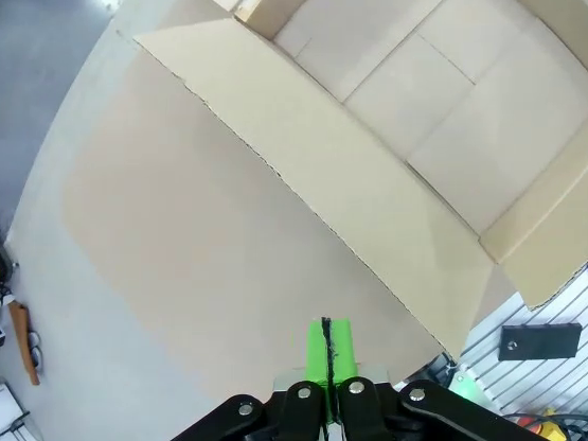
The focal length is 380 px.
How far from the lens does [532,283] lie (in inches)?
8.94

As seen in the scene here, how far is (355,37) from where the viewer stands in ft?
1.370

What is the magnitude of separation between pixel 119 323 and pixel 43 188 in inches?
35.26

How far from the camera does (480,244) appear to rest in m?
0.357

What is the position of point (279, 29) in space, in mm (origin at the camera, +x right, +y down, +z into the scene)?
(-18, -238, 437)

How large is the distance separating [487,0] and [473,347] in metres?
0.522

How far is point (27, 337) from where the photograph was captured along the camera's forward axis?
2.132 m

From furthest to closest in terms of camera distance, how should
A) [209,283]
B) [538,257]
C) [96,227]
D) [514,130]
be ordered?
[96,227] > [209,283] > [514,130] > [538,257]

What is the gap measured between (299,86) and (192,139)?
0.226m

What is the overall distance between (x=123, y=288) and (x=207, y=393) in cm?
22.5

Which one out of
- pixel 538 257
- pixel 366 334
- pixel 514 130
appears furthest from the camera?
pixel 366 334

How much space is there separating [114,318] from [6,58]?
1916 millimetres

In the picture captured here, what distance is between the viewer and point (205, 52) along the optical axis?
292 millimetres

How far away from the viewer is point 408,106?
0.414 meters

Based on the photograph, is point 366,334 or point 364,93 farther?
point 366,334

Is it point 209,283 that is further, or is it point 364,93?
point 209,283

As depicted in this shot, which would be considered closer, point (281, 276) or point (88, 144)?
point (281, 276)

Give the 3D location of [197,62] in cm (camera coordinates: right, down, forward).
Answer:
(-7.6, -12.6, 28.0)

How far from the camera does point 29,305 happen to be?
2.107 m

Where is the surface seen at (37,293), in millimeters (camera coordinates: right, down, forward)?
(-1639, 453, 2039)

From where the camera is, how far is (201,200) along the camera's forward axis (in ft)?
1.702

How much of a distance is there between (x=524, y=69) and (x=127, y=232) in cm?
60.3

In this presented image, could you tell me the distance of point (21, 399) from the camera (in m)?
2.460
